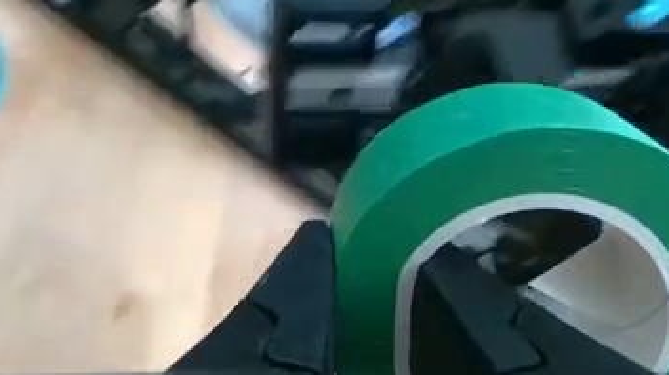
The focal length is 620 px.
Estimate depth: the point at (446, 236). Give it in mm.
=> 94
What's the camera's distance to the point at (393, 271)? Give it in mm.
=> 94
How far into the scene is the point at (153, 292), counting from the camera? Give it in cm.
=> 47.2
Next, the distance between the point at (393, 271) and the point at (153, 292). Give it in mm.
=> 411
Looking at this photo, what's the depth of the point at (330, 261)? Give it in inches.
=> 3.5
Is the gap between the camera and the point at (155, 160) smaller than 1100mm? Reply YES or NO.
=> YES
